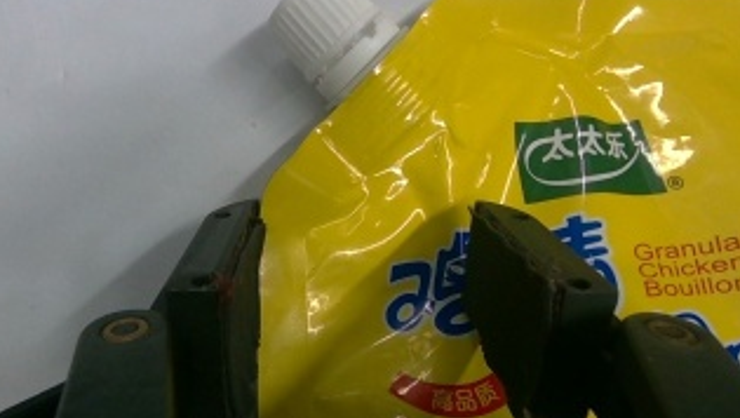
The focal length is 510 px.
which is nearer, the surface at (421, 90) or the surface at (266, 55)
The surface at (421, 90)

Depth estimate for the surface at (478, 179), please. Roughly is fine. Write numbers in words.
Nine centimetres

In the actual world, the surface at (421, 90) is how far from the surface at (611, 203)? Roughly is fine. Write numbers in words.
Four centimetres

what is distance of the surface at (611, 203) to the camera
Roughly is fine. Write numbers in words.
Ten centimetres

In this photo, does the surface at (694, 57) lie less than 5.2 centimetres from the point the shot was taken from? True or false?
False

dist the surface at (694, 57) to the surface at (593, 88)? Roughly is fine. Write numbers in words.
Two centimetres

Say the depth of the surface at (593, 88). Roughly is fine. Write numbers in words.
Ten centimetres

